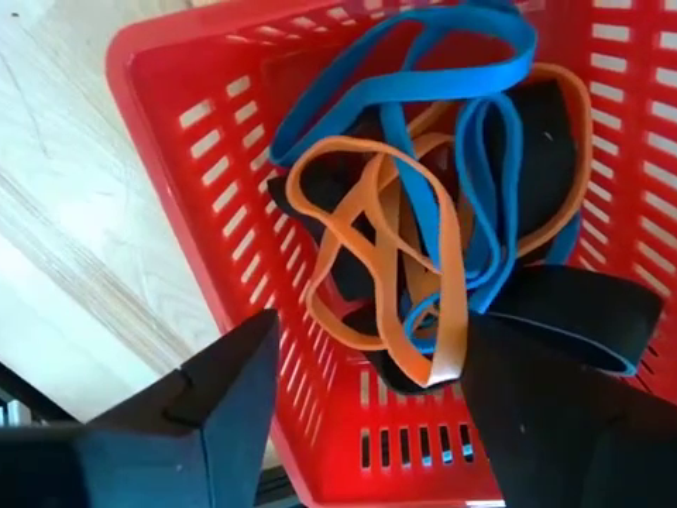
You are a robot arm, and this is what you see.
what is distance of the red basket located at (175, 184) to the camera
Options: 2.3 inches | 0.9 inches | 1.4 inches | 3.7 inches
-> 3.7 inches
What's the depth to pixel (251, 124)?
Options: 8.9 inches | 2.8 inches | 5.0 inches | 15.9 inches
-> 5.0 inches
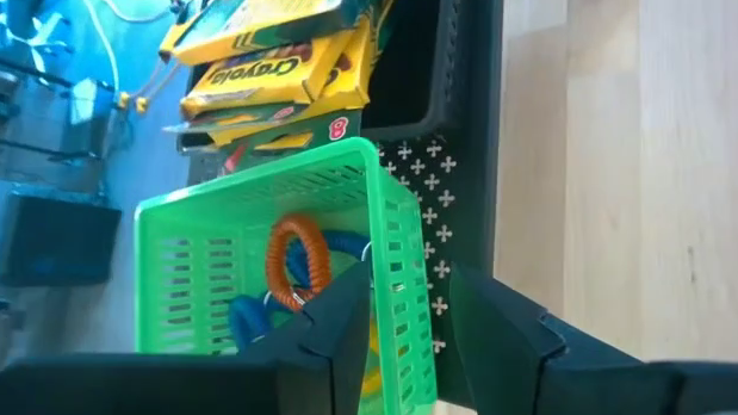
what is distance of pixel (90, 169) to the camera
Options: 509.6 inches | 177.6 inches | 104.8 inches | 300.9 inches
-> 104.8 inches
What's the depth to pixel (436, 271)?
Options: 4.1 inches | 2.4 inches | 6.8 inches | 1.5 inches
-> 6.8 inches
